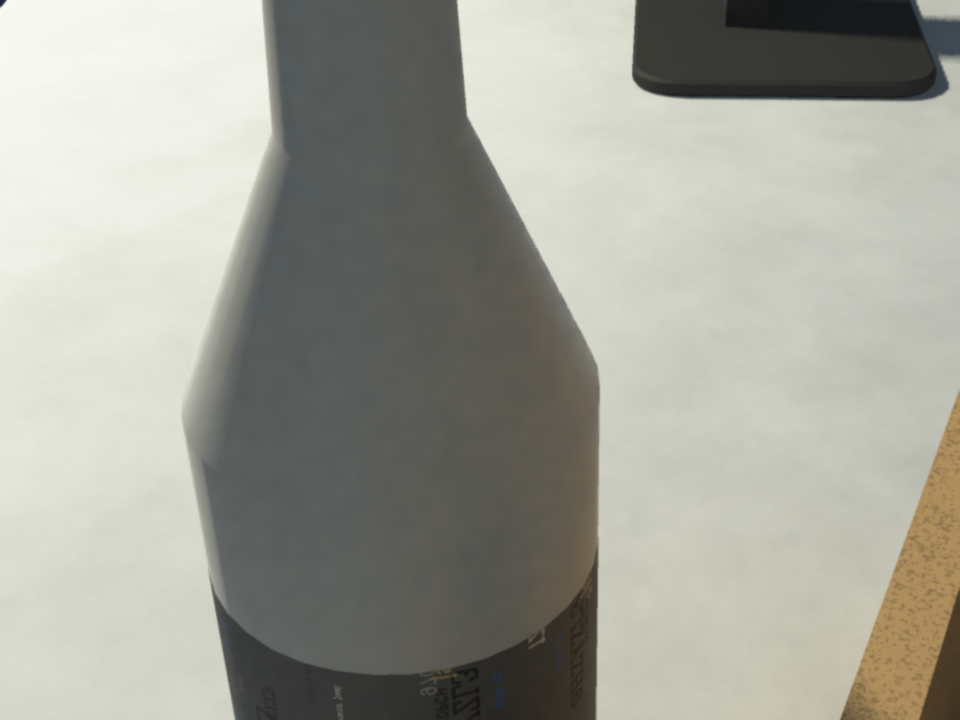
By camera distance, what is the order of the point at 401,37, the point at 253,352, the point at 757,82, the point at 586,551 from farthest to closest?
1. the point at 757,82
2. the point at 586,551
3. the point at 253,352
4. the point at 401,37

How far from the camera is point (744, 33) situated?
878 millimetres

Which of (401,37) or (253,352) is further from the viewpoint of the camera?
(253,352)

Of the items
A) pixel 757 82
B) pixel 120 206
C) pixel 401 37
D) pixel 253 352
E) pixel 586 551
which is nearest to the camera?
pixel 401 37

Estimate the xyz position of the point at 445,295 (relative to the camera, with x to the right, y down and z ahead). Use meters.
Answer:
(-0.005, -0.010, 0.234)

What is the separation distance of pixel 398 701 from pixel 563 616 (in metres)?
0.034

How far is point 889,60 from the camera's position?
2.744 ft

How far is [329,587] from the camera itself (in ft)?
0.814

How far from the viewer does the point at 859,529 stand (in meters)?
0.515

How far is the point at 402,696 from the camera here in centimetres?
26.1

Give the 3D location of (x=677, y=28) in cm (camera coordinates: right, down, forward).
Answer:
(11.9, -19.9, 88.9)

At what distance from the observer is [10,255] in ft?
2.302

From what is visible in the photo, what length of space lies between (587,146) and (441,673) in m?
0.551

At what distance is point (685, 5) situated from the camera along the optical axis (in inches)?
36.25

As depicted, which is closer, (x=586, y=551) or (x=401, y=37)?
(x=401, y=37)

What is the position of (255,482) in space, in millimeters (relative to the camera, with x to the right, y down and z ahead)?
(-37, 20, 243)

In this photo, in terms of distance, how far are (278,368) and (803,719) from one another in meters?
0.265

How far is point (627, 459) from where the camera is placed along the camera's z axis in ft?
1.813

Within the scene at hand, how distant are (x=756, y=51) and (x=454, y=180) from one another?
659 mm

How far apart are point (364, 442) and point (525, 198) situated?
1.662 feet

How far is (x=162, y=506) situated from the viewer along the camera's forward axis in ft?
1.768

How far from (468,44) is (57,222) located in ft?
0.972

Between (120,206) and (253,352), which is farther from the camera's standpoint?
(120,206)
